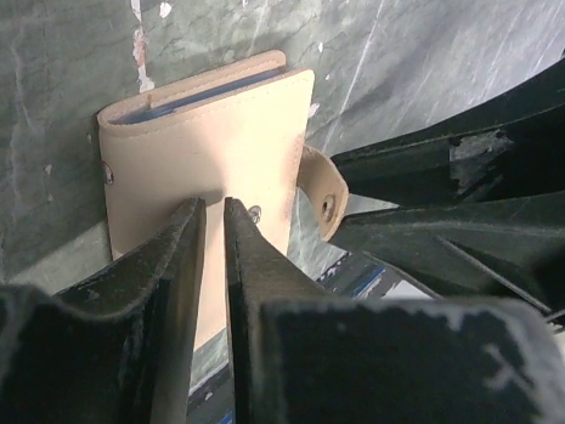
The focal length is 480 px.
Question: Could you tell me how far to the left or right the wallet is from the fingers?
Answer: Left by 0.6 centimetres

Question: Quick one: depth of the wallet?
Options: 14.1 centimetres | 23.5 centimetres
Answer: 14.1 centimetres

